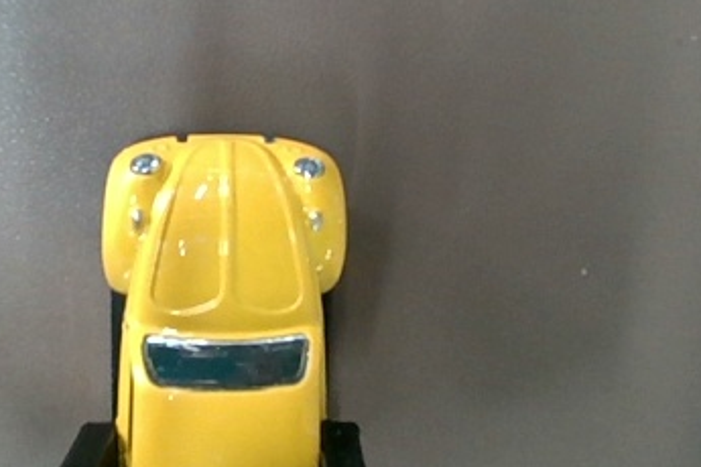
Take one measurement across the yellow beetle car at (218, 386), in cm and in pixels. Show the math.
True span ≈ 3.8 cm
Endpoints: (114, 386), (326, 386)
Apparent span = 326 − 114 = 212 px
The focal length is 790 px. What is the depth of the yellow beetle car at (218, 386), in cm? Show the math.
Depth = focal length × true span ÷ apparent span = 790 × 3.8 ÷ 212 = 14.2 cm
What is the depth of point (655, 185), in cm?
17.2
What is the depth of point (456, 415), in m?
0.17
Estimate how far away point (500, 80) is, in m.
0.17
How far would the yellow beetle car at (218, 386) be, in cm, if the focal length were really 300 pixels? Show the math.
Depth = focal length × true span ÷ apparent span = 300 × 3.8 ÷ 212 = 5.4 cm
